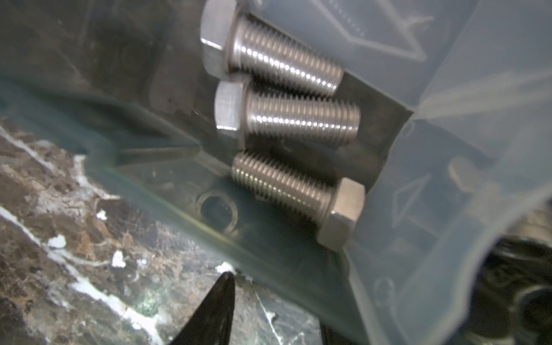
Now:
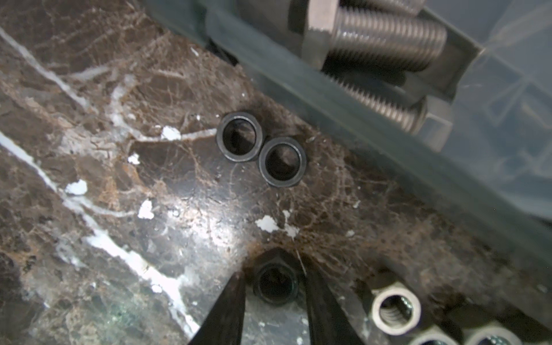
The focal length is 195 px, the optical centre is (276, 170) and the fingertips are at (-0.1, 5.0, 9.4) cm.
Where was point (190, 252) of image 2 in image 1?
[161, 295]
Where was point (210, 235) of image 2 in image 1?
[176, 280]
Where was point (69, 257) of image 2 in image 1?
[60, 300]
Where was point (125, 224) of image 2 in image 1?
[102, 272]
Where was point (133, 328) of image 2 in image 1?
out of view
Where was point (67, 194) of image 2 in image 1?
[50, 248]
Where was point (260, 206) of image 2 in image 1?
[218, 254]
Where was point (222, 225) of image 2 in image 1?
[185, 272]
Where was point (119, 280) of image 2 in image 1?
[104, 319]
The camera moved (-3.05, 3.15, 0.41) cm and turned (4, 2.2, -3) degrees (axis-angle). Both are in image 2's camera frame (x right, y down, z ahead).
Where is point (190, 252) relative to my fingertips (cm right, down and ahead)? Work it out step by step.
In image 1: (161, 295)
Lens distortion: small, but non-square pixels can throw off triangulation
Depth ≈ 10.1 cm
Right of the camera ≈ -4.5 cm
Down from the camera ≈ 4.0 cm
Offset = (right, down, depth) − fingertips = (-4.5, 4.0, 10.1) − (-0.1, 5.0, 9.4) = (-4.4, -1.0, 0.7) cm
Is that point where the fingertips would close? maybe
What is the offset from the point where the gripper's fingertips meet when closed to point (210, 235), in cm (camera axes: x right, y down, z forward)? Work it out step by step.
In image 1: (176, 280)
Lens distortion: small
Corrected for the turn = (176, 280) rotated by (-4, -2.2, 3) degrees = (155, 295)
Disparity in y = 295 − 235 = 60 px
Pixels from centre = 295 − 170 = 125 px
Depth = (focal length × move down − pixels from centre × move ahead) / disparity = (195 × 3.15 − 125 × 0.41) / 60 = (614.25 − 51.25) / 60 = 563 / 60 = 9.4 cm
Right of the camera ≈ -3.2 cm
Down from the camera ≈ 2.9 cm
Offset = (right, down, depth) − fingertips = (-3.2, 2.9, 9.4) − (-0.1, 5.0, 9.4) = (-3.1, -2.1, 0.0) cm
Is that point where the fingertips would close? no
